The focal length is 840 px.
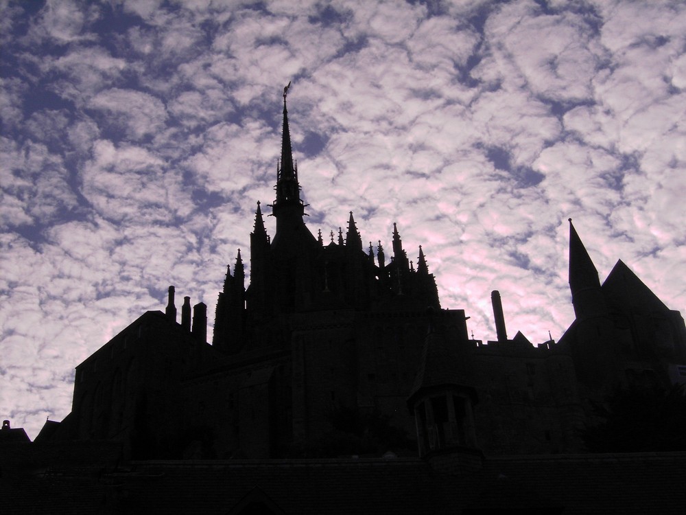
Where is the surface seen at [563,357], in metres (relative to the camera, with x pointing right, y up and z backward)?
(19.02, -8.61, -72.44)

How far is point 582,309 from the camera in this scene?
7619cm

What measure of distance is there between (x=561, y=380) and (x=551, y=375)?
100 cm

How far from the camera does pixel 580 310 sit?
7650 centimetres

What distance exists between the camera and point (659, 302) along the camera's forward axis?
260 feet

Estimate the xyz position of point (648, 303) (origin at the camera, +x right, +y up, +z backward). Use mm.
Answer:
(28737, -4354, -79000)

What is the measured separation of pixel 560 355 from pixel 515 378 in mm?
4455

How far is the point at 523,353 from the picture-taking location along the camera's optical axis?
241 feet

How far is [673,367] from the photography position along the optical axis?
73812mm

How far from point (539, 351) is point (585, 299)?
696 centimetres

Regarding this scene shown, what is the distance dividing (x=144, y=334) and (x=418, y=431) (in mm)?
53483

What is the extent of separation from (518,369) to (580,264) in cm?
1263

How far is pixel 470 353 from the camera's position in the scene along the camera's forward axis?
72375 mm

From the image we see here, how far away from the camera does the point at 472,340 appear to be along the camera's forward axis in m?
74.1

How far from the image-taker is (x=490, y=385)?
71.4 metres

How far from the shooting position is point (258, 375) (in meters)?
74.3

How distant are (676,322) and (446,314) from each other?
2241 cm

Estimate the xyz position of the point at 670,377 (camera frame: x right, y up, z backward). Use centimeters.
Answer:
(2841, -1038, -7288)
